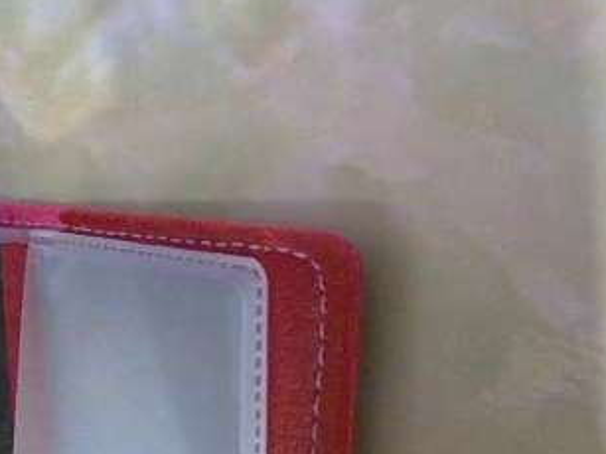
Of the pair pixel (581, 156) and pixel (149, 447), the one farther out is pixel (149, 447).
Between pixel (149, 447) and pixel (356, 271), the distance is 2 inches.
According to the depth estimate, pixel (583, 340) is 3 inches from the camera.
